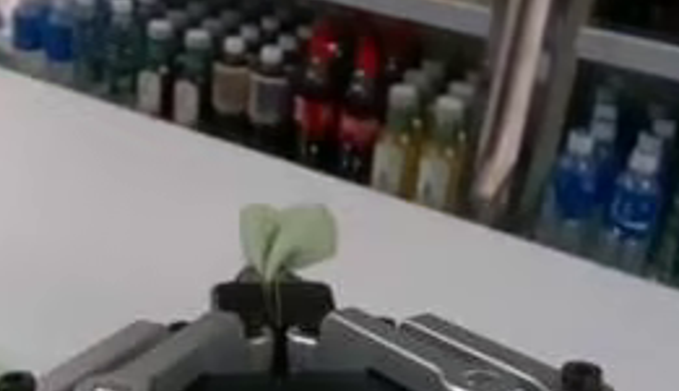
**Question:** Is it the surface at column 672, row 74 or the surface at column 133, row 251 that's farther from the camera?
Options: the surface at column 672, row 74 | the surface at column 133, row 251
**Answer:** the surface at column 672, row 74

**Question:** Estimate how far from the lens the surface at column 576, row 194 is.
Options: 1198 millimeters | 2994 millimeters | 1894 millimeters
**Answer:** 1198 millimeters

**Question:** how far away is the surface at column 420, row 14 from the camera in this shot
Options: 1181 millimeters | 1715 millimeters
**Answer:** 1181 millimeters

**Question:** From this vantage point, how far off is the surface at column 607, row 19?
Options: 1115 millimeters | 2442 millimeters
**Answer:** 1115 millimeters

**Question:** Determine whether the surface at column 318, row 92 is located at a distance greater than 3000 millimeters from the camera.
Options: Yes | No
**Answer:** No

